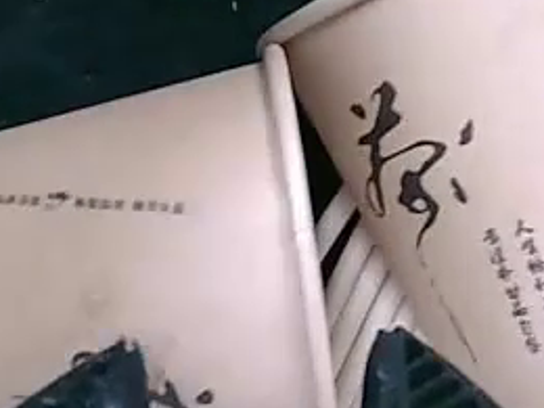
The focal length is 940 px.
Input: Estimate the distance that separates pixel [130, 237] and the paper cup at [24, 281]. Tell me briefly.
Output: It comes to 2.1 centimetres.
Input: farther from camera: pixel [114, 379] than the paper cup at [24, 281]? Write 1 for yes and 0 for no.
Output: 0
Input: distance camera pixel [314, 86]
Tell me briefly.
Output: Somewhere near 17.0 centimetres.
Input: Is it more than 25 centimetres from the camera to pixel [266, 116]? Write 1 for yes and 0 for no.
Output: 0
